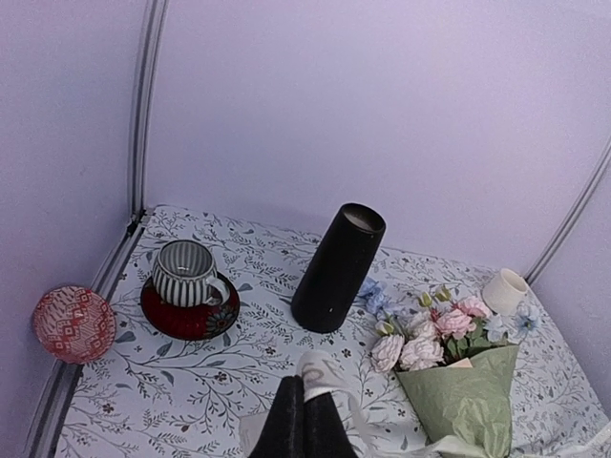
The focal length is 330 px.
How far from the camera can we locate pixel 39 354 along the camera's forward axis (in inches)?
12.41

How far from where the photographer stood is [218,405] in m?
0.373

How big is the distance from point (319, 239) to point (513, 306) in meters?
0.521

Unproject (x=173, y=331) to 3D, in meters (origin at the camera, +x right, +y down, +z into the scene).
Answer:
(-0.186, 0.154, 0.427)

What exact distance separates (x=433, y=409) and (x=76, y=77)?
65.6cm

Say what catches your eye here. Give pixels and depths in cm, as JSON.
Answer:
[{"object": "flowers", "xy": [430, 328], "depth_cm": 50.0}, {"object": "vase", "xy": [339, 269], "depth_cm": 45.1}, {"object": "red patterned bowl", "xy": [73, 322], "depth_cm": 36.6}]

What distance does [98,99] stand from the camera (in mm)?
391

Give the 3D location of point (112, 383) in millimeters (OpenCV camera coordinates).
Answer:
(-250, 208, 343)

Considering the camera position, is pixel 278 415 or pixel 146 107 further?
pixel 146 107

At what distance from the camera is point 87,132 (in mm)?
386

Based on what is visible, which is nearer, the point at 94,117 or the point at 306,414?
the point at 306,414

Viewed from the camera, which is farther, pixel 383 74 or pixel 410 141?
pixel 410 141

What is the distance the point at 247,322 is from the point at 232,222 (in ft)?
0.884

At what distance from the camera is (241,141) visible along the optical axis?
62.7 cm

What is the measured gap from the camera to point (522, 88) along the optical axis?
0.582 meters

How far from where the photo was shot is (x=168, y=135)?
0.604 meters

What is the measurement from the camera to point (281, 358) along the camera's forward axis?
18.25 inches

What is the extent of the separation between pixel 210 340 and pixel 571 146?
3.215ft
